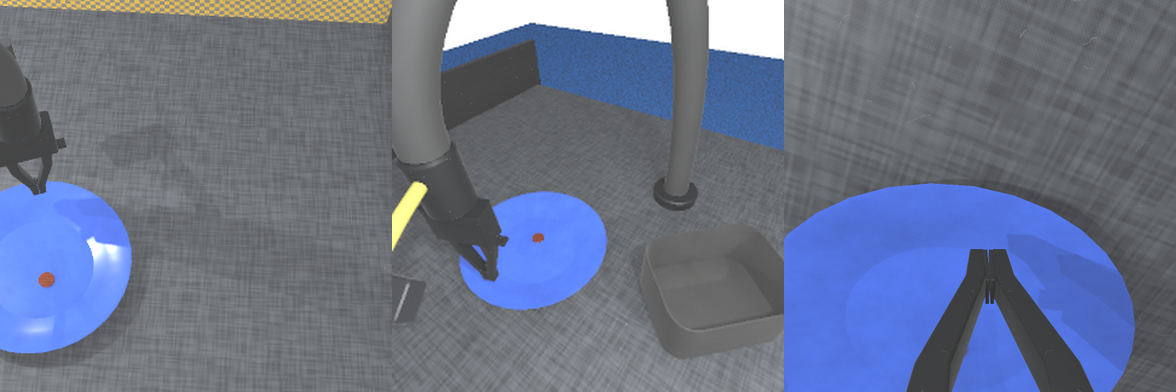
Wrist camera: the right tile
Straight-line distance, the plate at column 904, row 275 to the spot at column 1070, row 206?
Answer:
Approximately 4.6 in.
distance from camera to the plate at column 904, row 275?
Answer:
Maybe 9.4 in.
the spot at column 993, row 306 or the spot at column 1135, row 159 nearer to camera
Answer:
That would be the spot at column 1135, row 159.
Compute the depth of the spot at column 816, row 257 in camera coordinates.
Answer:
The camera is 8.6 in from the spot at column 816, row 257.
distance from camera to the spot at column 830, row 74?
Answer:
About 7.3 in.
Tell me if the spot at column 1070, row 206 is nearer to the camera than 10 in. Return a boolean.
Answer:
true
